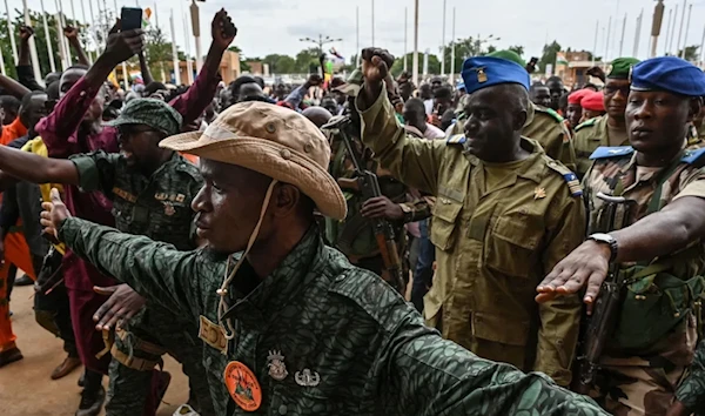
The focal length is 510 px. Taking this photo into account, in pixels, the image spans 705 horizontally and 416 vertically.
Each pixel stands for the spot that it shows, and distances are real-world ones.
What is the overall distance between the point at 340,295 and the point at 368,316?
0.11 meters

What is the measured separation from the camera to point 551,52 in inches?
2432

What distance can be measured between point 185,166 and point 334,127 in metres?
1.13

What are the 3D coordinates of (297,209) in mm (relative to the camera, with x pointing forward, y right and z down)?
(1542, -166, 5)

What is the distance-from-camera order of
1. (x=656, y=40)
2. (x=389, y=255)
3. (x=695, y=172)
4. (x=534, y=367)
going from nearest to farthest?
(x=695, y=172), (x=534, y=367), (x=389, y=255), (x=656, y=40)

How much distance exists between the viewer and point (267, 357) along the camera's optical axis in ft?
4.86

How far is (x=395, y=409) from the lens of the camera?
1.42 metres

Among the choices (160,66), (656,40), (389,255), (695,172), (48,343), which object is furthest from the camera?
(160,66)

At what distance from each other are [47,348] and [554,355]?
4507 mm

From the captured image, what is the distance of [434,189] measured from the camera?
116 inches

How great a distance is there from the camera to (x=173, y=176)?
2.94 m

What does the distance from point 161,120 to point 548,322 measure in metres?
2.32

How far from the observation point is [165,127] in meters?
2.91

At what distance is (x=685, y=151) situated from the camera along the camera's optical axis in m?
2.23

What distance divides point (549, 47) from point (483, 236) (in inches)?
2712

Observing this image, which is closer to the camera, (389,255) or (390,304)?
(390,304)

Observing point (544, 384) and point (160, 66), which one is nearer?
point (544, 384)

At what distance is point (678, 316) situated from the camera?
2172mm

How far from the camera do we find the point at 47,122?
325 centimetres

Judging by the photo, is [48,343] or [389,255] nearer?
[389,255]

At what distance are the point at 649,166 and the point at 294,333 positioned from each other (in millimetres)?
1824

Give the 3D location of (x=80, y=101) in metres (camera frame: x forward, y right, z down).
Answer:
(3.12, -1.67, -0.65)

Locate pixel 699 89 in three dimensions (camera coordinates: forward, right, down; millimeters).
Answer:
(2219, 1521, -517)
